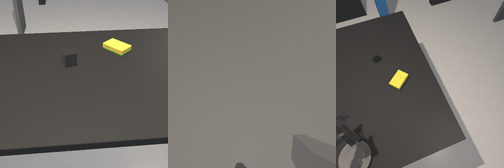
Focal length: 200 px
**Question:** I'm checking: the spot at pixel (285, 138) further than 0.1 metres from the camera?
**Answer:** yes

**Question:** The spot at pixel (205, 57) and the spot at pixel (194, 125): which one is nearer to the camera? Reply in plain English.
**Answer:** The spot at pixel (194, 125) is closer to the camera.

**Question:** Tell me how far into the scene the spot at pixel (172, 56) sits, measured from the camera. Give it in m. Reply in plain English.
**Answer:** Close to 0.284 metres.

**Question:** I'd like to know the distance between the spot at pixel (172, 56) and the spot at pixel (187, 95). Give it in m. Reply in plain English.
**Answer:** Around 0.075 metres, point to point.

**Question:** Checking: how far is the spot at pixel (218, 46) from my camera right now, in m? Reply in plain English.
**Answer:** It's 0.270 metres away.

